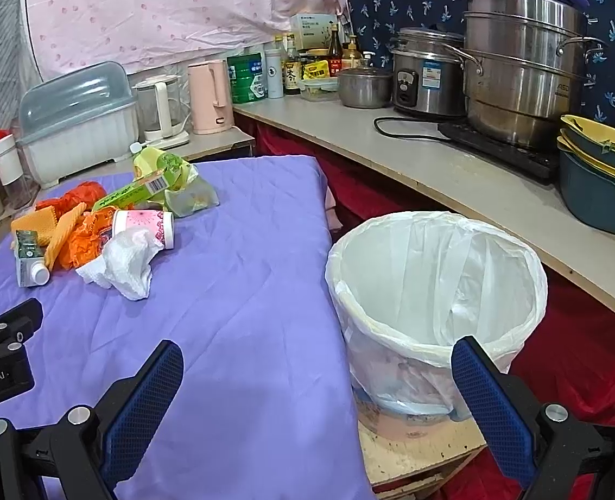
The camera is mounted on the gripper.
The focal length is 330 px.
Comparing how far the spot at pixel (113, 323) and the spot at pixel (398, 139) are from the camera, the farther is the spot at pixel (398, 139).
Relative to the camera, the counter near (479, 179) sits at a depth of 52 cm.
For the spot at pixel (423, 487) versus the spot at pixel (198, 451), closer to the camera is the spot at pixel (198, 451).
From where the picture was taken, the spot at pixel (392, 89) is about 88 cm away.
Measured point to point, the counter near (479, 179) and the spot at pixel (176, 102) are 87 cm apart.
